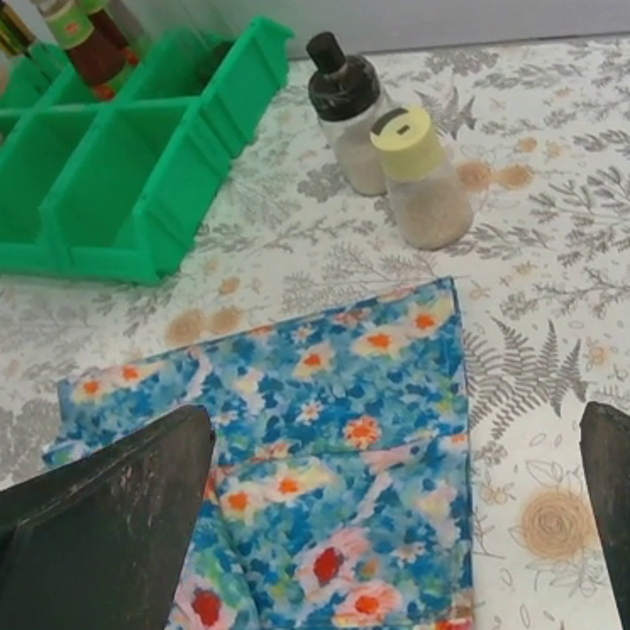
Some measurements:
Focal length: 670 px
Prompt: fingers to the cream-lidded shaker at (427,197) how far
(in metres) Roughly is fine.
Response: 0.39

